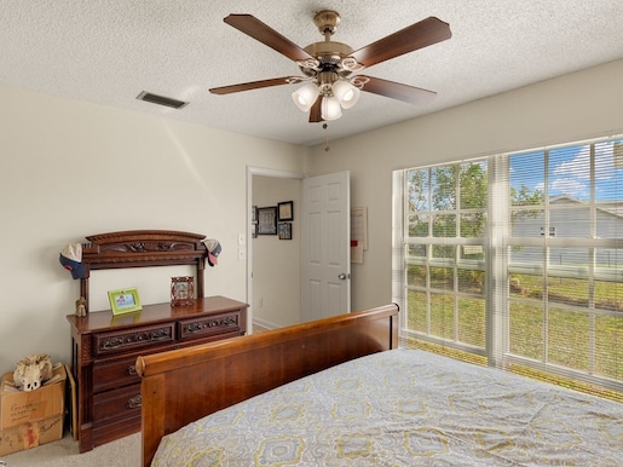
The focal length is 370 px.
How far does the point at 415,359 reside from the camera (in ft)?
6.69

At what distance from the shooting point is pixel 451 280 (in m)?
3.30

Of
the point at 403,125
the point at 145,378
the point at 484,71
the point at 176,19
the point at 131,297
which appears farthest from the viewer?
the point at 403,125

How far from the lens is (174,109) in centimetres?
317

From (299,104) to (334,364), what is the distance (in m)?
1.45

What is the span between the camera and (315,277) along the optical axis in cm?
439

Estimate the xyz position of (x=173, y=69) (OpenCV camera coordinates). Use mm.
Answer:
(-914, -1089, 2388)

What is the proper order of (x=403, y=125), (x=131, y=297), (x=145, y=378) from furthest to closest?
(x=403, y=125) → (x=131, y=297) → (x=145, y=378)

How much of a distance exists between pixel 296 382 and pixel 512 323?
2.02 m

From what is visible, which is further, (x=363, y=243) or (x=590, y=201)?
(x=363, y=243)

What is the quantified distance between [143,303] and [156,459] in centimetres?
209

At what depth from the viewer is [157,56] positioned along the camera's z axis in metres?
2.21

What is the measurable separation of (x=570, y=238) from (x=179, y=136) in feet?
11.1

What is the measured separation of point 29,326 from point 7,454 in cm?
84

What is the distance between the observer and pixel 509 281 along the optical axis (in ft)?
9.54

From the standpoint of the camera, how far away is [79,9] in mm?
1740

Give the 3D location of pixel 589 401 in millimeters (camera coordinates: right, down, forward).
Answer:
(1188, 713, 1586)

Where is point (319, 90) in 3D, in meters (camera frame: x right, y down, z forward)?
(0.04, -0.71, 1.79)

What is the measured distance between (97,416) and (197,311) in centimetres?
95

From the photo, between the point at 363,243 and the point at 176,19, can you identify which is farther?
the point at 363,243

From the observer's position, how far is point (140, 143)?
3.28 meters

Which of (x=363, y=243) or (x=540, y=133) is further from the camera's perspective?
(x=363, y=243)

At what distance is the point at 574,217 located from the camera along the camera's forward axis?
258cm
